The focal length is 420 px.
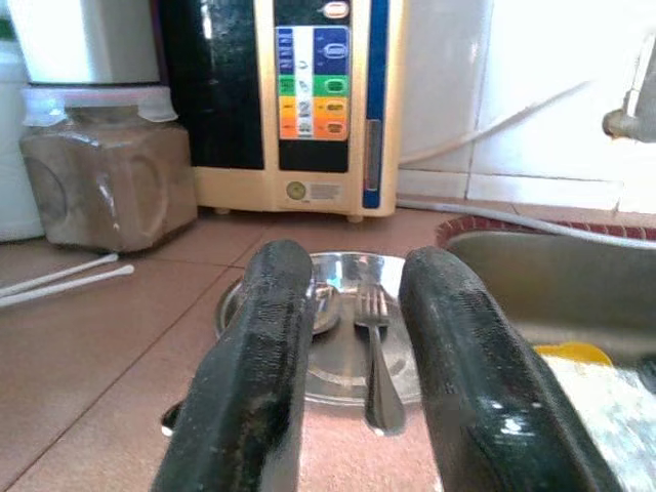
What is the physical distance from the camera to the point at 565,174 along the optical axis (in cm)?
53.4

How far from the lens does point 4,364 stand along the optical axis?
0.800 ft

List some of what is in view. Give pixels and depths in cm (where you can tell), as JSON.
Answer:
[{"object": "fork", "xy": [375, 349]}, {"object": "spoon", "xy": [323, 303], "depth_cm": 28.4}]

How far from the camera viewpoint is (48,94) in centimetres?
32.9

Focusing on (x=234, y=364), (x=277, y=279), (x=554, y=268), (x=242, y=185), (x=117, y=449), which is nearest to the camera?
(x=234, y=364)

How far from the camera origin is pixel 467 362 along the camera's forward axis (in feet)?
0.204

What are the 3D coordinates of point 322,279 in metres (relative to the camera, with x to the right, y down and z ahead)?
(-0.004, 0.026, 0.306)

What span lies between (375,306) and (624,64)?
44.5 centimetres

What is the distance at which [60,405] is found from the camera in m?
0.215

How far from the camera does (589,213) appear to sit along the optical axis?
52.4cm

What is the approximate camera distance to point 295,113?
0.397 meters

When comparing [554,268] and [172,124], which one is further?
[554,268]

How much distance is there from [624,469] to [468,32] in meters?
0.490

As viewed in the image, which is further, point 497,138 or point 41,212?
point 497,138

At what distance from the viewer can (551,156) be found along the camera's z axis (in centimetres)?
52.8

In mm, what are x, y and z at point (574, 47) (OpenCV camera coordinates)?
(292, -233, 481)

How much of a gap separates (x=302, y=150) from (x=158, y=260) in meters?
0.172

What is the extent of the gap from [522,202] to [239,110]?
1.275ft
